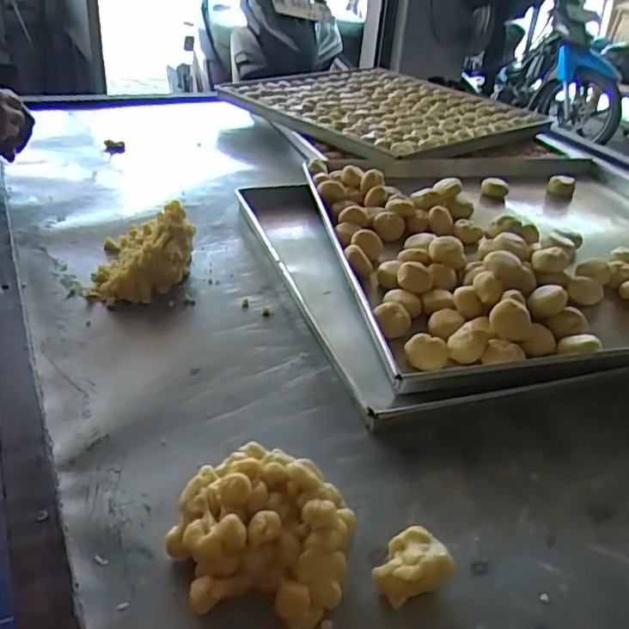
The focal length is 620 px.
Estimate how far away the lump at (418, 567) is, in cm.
42.0
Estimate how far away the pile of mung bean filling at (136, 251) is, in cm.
73.2
